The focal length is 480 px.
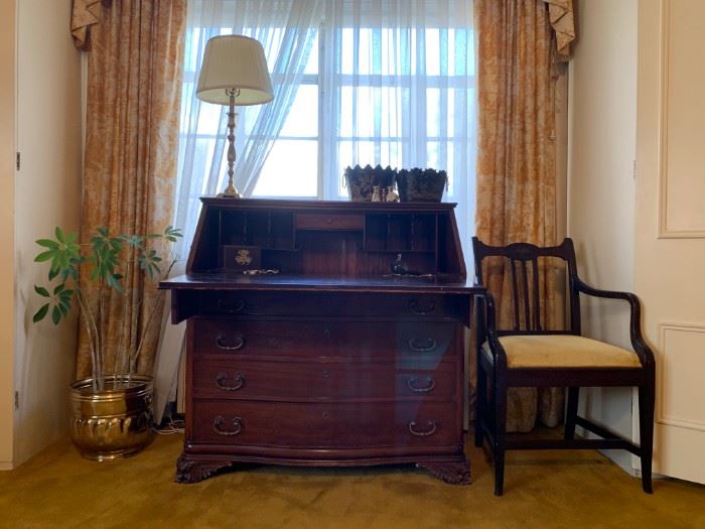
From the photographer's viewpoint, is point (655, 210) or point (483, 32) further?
point (483, 32)

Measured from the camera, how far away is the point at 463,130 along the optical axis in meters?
2.35

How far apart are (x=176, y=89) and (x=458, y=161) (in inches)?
55.0

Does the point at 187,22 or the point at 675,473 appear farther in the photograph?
the point at 187,22

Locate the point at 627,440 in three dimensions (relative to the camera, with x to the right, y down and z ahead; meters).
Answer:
(1.05, 0.67, 1.82)

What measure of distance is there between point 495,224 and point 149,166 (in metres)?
1.65

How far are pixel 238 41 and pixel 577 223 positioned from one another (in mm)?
1744

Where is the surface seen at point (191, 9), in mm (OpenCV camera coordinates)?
(-786, -1246, 2350)

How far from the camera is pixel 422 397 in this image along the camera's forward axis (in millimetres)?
1754

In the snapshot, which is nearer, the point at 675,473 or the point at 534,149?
the point at 675,473

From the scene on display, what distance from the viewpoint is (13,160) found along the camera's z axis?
6.03 ft

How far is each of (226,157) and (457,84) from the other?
1.19 m

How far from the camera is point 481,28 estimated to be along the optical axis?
7.45 ft

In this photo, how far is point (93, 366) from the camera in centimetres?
213

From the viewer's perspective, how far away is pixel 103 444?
194 centimetres

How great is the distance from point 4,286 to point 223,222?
2.80 feet

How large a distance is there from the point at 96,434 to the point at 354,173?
150 cm

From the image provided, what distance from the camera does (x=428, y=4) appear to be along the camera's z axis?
235cm

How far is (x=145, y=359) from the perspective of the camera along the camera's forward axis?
228 cm

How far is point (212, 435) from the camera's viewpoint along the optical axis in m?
1.77

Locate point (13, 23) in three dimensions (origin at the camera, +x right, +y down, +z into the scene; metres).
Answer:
(-1.29, -0.92, 1.83)
